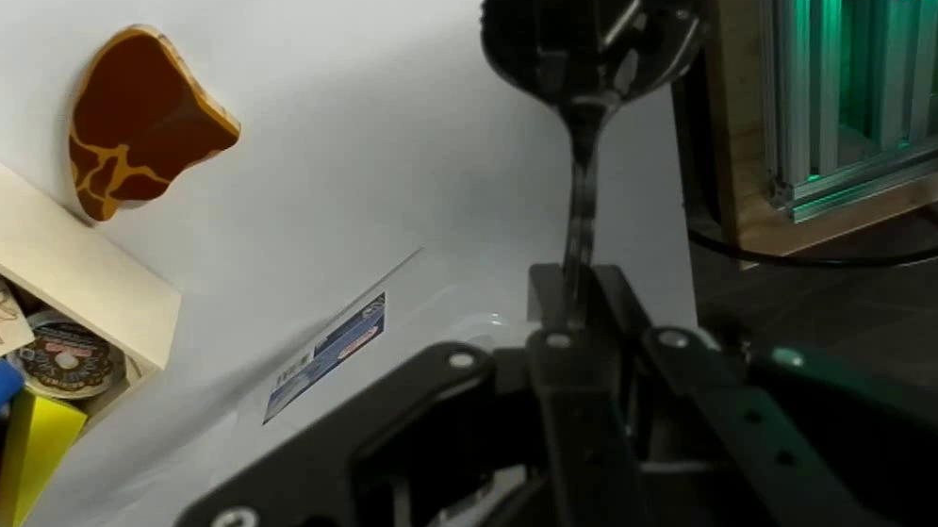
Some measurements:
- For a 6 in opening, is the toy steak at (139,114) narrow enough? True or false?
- true
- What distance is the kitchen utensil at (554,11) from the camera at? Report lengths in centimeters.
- 14.9 cm
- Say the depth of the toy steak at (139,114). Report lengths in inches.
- 12.0 in
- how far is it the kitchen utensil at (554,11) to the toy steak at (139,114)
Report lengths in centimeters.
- 22.4 cm
